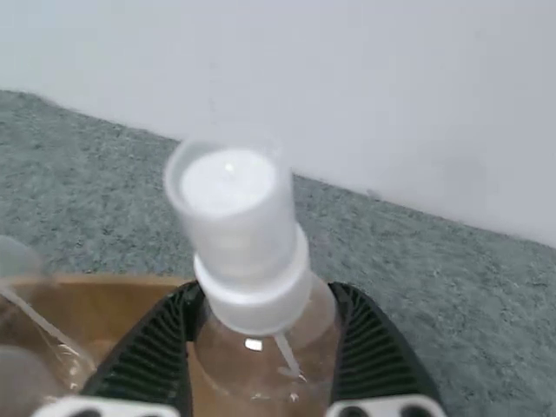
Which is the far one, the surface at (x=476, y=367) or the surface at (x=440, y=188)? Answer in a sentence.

It's the surface at (x=440, y=188).

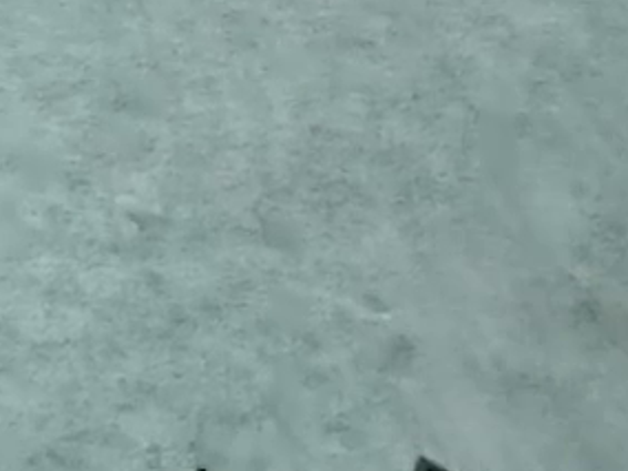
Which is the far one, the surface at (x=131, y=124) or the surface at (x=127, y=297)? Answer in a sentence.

It's the surface at (x=131, y=124).

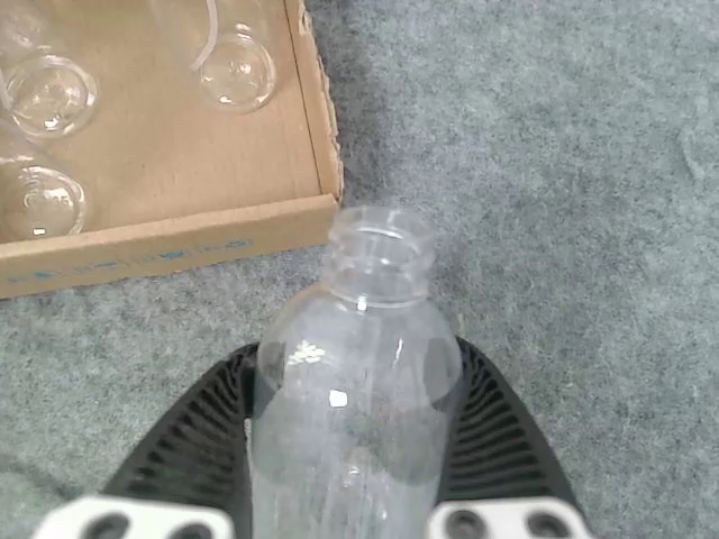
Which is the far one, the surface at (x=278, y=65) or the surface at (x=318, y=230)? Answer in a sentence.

It's the surface at (x=278, y=65).

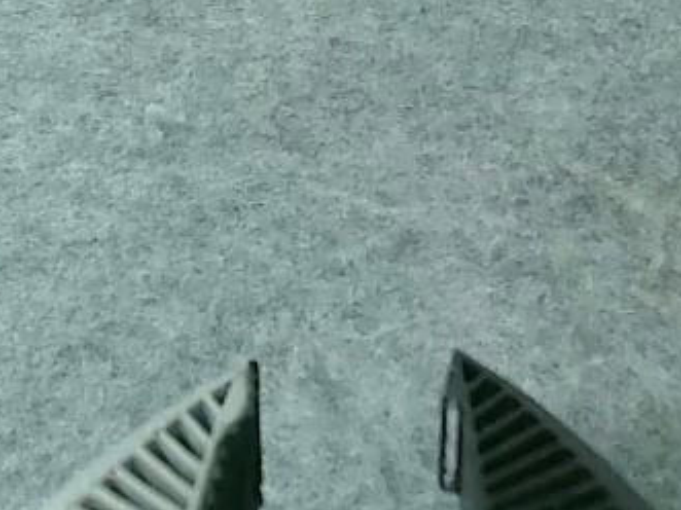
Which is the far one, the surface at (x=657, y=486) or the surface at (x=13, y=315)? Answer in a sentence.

It's the surface at (x=13, y=315).

